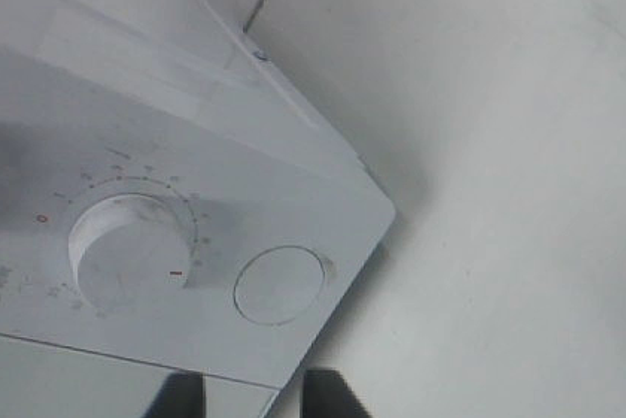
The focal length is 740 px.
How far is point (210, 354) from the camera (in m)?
0.282
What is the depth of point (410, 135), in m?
0.308
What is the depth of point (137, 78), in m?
0.242
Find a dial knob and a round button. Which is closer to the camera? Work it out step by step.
Dial knob: at (130, 251), depth ≈ 22.8 cm
Round button: at (282, 281), depth ≈ 27.3 cm
Compare the depths: 22.8 < 27.3
Closer to the camera: dial knob
